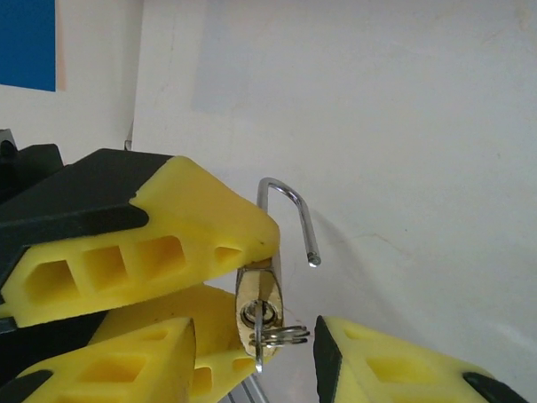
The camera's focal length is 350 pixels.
Operator: If the lens is focused on the steel shackle @ 293,214, should I tell the photographer to turn the focus farther or nearer to sharpen the small brass padlock @ 260,294?
Robot: nearer
Operator: If a depth cutoff kept only the closer of the steel shackle @ 293,214 and the key @ 257,338, would the steel shackle @ 293,214 be kept?
Robot: no
